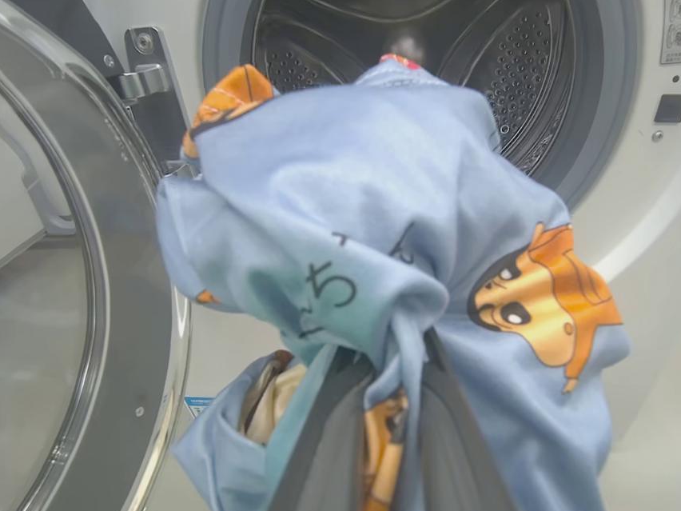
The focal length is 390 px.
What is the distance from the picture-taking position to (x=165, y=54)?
0.306 metres

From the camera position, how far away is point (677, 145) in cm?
28.7

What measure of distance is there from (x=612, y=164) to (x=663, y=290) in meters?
0.153

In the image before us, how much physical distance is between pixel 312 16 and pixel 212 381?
1.689 feet

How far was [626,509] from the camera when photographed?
1.579ft

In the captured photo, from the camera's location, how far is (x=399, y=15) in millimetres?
558

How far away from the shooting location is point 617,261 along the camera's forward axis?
0.352m

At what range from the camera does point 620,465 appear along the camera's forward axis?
53.1cm

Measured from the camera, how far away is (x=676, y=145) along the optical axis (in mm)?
287

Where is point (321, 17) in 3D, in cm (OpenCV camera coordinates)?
(-2.7, -34.7, 58.2)

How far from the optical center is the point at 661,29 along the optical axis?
0.254m

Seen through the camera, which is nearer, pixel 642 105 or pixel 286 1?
pixel 642 105

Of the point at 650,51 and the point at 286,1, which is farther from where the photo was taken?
the point at 286,1

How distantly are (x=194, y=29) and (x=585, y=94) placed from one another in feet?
1.051

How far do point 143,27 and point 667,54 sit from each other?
1.250 feet

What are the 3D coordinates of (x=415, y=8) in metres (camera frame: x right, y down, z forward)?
(0.105, -0.349, 0.549)
